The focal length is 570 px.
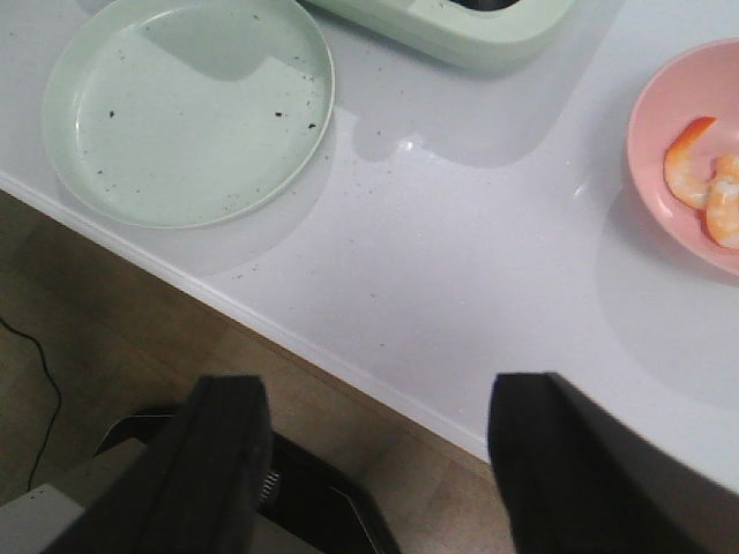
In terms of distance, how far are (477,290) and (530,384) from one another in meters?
0.227

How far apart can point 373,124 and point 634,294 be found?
0.611 feet

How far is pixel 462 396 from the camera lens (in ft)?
1.023

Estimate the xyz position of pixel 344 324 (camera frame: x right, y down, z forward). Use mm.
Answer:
(-12, 35, 328)

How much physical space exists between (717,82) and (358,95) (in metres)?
0.206

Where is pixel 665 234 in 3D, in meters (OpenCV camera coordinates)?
(0.142, -0.014, 0.272)

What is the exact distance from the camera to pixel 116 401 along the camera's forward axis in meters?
1.130

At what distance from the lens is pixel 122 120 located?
37.7 cm

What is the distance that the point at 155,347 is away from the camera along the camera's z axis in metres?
1.145

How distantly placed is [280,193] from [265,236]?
0.091 ft

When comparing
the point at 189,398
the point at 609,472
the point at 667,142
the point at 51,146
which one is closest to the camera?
the point at 609,472

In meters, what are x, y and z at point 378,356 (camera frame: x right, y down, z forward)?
(0.007, 0.052, 0.321)

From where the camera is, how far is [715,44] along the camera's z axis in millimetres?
297

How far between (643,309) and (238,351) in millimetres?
915

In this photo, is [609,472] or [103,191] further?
[103,191]

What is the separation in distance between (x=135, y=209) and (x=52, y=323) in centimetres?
98.6

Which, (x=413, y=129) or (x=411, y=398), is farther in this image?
(x=413, y=129)

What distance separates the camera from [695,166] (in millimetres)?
333

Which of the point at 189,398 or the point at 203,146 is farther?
the point at 203,146

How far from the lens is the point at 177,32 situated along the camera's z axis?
1.293 feet

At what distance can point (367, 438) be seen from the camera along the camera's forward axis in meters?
1.060

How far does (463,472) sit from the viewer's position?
40.56 inches

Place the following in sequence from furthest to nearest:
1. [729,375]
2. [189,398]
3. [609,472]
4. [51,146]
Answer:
[51,146] > [729,375] > [189,398] > [609,472]
